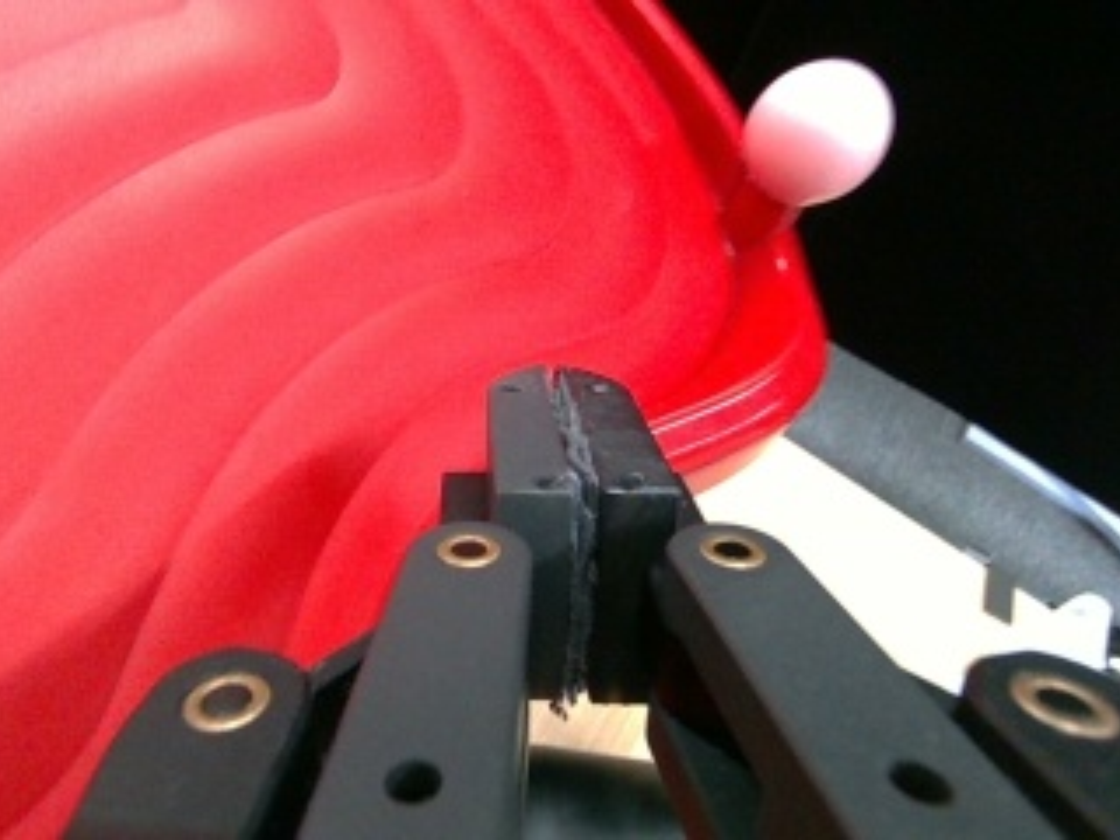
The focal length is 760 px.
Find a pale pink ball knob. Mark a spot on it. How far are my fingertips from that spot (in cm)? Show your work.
Where the fingertips would meet: pixel (545, 463), depth ≈ 11.2 cm
Pale pink ball knob: pixel (817, 134), depth ≈ 16.7 cm
Forward = object depth − fingertip depth = 16.7 − 11.2 = 5.5 cm
Right of the fingertips ≈ 6.5 cm
Down from the fingertips ≈ -6.9 cm
Total distance = √(forward² + right² + down²) = √(5.5² + 6.5² + (-6.9)²) = 11.0 cm
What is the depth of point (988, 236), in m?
0.999
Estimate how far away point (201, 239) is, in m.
0.117
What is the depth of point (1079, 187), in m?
0.898
